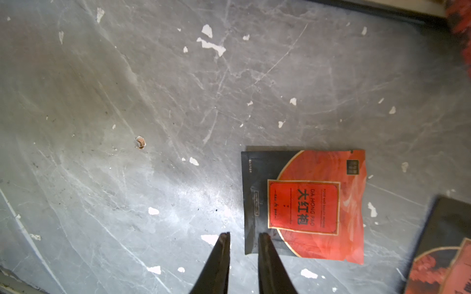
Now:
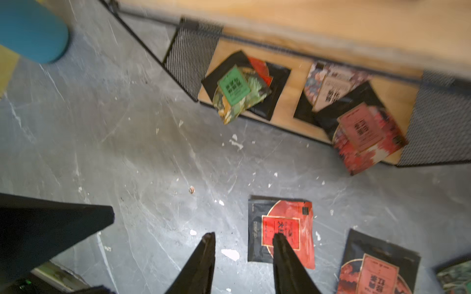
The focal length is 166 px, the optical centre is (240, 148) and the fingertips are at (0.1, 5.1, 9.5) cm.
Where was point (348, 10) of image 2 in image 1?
out of view
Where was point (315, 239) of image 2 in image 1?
[366, 216]
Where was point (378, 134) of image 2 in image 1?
out of view
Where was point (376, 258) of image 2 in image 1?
out of view
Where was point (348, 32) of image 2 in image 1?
out of view
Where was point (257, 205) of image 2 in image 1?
[259, 162]
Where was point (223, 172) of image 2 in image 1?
[192, 107]
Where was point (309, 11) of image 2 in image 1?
out of view
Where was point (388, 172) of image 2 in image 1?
out of view
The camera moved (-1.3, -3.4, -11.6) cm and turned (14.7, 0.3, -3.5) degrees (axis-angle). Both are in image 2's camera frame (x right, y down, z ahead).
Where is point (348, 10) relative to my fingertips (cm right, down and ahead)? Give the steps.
In image 1: out of view, so can't triangulate
Depth by eye ~ 8.2 cm
Right of the camera ~ 5.4 cm
Down from the camera ~ -6.4 cm
Offset = (right, down, depth) - fingertips = (5.4, -6.4, 8.2) - (0.1, 5.1, 9.5) = (5.3, -11.5, -1.3) cm
Between the fingers? no
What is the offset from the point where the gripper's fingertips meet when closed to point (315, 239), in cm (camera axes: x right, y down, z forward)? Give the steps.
In image 1: (366, 216)
Lens distortion: small
With the camera's turn undone = (366, 216) rotated by (-14.7, -0.3, 3.5) degrees = (379, 282)
Parallax in x = 379 - 315 = 64 px
Pixels from centre = 379 - 240 = 139 px
Depth = (focal length * move right - pixels from centre * move ahead) / parallax = (166 * (-1.3) - 139 * (-11.6)) / 64 = (-215.8 - (-1612.4)) / 64 = 1396.6 / 64 = 21.8 cm
Right of the camera ~ 9.8 cm
Down from the camera ~ 11.3 cm
Offset = (right, down, depth) - fingertips = (9.8, 11.3, 21.8) - (0.1, 5.1, 9.5) = (9.7, 6.2, 12.3) cm
Between the fingers? no
